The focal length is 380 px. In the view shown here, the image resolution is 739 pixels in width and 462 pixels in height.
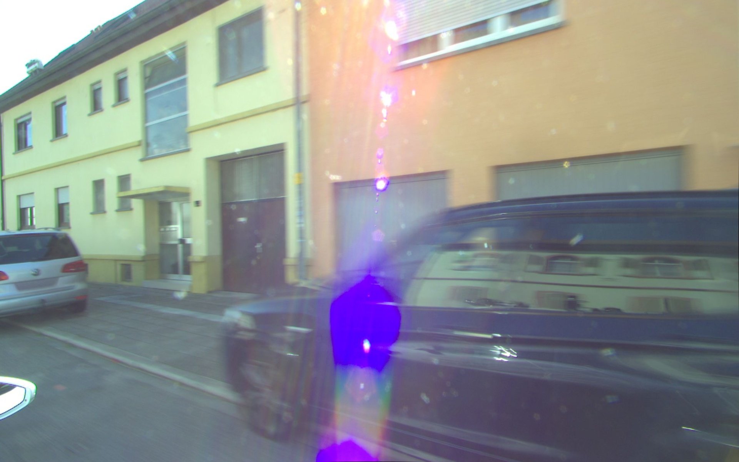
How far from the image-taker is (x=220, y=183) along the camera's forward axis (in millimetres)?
9641

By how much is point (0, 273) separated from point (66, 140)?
9.17 m

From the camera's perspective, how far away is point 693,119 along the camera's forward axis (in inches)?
179

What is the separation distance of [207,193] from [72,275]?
10.8 ft

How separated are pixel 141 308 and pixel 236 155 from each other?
380 centimetres

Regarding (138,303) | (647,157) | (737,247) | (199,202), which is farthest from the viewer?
(199,202)

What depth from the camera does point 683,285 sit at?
1572 millimetres

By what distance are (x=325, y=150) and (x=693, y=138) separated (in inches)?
218

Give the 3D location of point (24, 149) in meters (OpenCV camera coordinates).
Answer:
(-14.09, -3.45, 15.39)

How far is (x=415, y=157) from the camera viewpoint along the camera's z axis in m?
6.38

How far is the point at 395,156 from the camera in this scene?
657 cm

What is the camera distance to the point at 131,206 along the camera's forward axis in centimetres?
1119

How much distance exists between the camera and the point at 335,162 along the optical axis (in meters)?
7.23

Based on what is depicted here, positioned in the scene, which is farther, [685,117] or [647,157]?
[647,157]

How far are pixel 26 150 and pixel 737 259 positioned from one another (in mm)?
20248

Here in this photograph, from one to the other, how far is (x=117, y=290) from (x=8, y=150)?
11.4m

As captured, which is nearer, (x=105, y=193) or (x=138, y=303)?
(x=138, y=303)

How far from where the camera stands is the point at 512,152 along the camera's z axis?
560 centimetres

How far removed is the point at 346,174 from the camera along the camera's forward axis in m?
7.12

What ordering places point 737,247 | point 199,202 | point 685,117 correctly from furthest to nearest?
point 199,202 > point 685,117 > point 737,247

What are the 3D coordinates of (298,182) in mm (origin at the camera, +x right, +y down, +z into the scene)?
(-1332, -1004, 7084)

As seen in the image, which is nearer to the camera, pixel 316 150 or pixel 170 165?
pixel 316 150

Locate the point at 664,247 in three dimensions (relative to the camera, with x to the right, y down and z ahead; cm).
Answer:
(128, 4, 164)
